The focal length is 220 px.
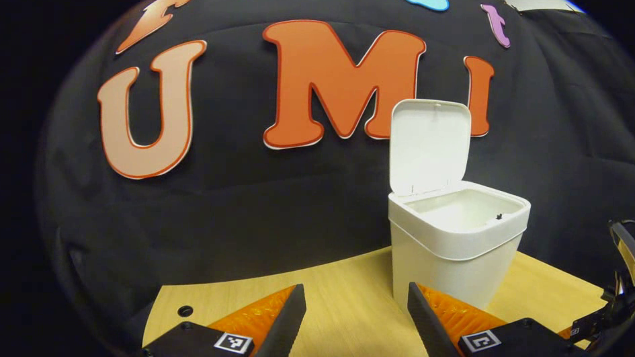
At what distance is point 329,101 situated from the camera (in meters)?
0.398

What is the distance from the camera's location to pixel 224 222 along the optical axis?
401 millimetres

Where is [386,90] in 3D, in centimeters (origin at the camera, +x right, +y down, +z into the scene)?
(14.4, -22.7, 42.8)

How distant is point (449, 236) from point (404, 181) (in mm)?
172

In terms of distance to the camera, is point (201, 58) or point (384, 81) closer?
point (201, 58)

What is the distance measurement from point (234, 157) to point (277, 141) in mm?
85

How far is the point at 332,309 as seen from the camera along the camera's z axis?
36.0cm

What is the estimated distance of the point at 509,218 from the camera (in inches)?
7.45

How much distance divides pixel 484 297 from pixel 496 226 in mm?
189

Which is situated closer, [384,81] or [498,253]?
[498,253]

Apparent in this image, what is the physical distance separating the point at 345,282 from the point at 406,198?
27.3cm

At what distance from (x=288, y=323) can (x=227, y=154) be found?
34.2cm

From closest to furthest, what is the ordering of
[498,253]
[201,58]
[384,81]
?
[498,253] < [201,58] < [384,81]

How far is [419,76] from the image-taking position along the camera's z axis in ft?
1.455

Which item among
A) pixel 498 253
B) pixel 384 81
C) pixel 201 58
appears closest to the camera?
pixel 498 253

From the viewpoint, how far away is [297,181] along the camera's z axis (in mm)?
426

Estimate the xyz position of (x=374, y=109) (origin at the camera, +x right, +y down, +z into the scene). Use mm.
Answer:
(119, -173, 436)

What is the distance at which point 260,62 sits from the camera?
33.3 cm

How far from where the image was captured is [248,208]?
0.410m

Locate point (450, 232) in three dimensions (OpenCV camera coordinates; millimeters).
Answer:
(141, 65, 191)

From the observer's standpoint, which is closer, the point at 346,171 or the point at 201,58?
the point at 201,58

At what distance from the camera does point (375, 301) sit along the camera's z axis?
367 millimetres

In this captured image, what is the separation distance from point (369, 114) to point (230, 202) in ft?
1.141
